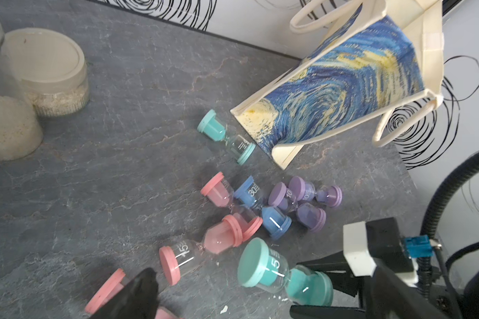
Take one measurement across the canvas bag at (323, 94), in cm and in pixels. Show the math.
True size ≈ 44.0 cm
Endpoints: (260, 146), (441, 0)
Apparent size = √((441 − 260)² + (146 − 0)²) = 233 px
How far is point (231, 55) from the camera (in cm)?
55.3
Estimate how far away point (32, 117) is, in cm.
26.6
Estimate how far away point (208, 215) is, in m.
0.357
